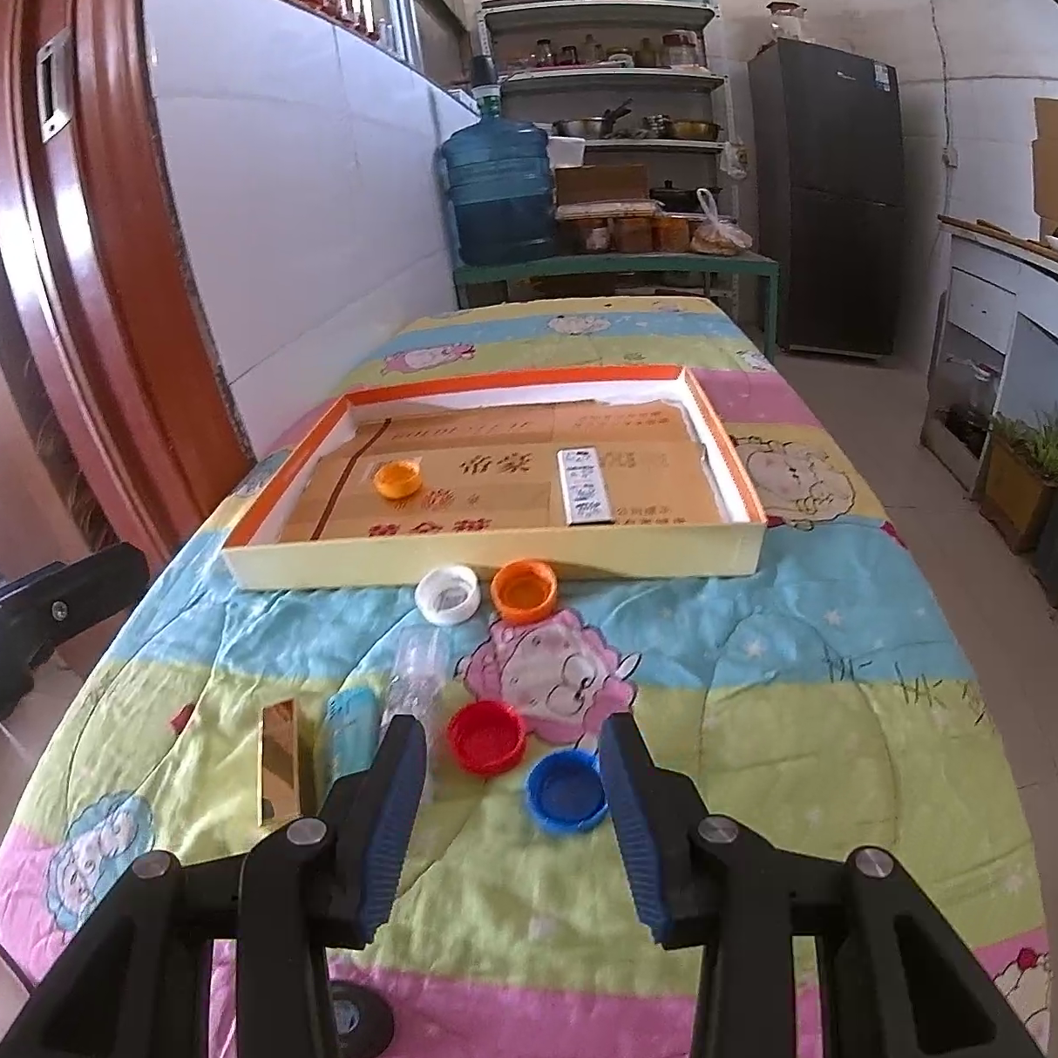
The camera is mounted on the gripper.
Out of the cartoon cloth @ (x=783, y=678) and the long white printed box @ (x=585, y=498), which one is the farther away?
The long white printed box is more distant.

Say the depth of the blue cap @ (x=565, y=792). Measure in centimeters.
Somewhere near 18.5 centimeters.

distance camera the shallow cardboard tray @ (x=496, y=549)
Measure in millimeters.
I'd say 264 millimeters.

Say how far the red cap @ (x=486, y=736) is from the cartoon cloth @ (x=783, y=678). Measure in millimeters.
Around 131 millimeters.

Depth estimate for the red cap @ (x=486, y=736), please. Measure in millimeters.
About 209 millimeters from the camera.

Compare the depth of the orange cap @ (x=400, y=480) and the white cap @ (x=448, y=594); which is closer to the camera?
The white cap, it seems.

